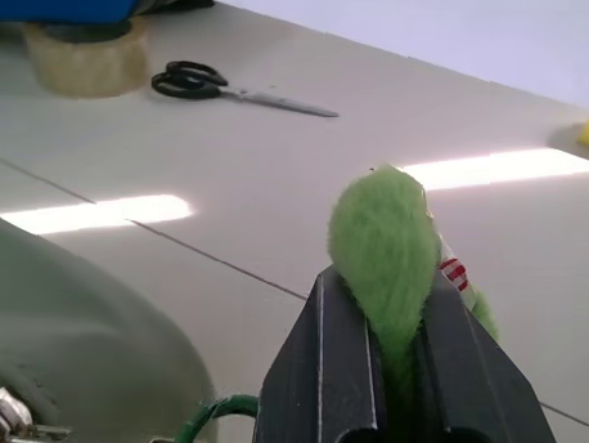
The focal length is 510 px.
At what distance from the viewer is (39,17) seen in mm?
443

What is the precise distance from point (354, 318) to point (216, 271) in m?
0.251

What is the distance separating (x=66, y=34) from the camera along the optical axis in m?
0.450

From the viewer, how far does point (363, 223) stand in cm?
7.8

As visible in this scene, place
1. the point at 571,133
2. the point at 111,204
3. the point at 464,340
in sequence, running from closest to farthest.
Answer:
the point at 464,340 < the point at 111,204 < the point at 571,133

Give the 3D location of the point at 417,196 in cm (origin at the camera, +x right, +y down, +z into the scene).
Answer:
(1.9, -0.4, 8.0)

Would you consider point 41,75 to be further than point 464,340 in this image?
Yes

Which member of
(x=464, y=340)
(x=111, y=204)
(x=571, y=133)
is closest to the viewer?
(x=464, y=340)

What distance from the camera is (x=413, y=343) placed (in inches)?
2.67

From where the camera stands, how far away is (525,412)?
6.0 centimetres

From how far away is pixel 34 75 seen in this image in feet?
1.596

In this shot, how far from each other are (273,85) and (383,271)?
45.0cm

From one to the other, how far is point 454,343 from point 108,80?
1.532ft

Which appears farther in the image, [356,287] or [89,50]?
[89,50]

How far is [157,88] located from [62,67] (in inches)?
3.11

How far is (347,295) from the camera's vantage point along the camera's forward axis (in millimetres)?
74

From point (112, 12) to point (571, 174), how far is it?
0.408 metres

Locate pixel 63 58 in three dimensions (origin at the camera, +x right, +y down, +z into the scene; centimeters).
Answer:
(-19.5, -13.8, 44.6)

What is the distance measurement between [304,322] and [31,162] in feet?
1.234

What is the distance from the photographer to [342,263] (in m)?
0.078

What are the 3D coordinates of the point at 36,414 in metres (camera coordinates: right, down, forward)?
(-0.052, 0.039, 0.104)

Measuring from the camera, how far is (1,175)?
0.373m

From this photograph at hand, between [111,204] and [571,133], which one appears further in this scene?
[571,133]
